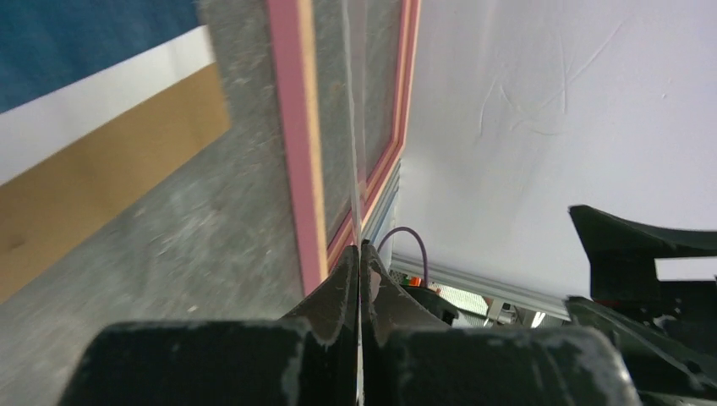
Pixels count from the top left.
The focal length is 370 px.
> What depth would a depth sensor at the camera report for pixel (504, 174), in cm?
66.6
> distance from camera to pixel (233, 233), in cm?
22.6
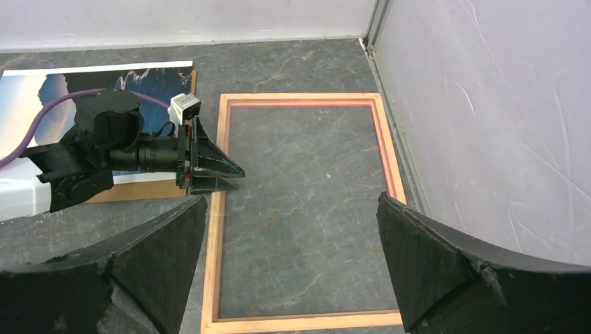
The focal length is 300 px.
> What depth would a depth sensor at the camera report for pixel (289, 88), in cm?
66.1
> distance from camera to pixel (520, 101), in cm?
35.8
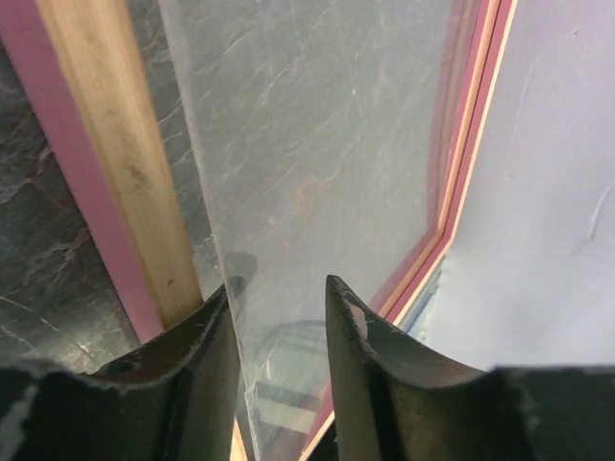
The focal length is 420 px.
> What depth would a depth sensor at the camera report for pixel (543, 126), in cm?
40.1
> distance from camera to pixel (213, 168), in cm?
13.6
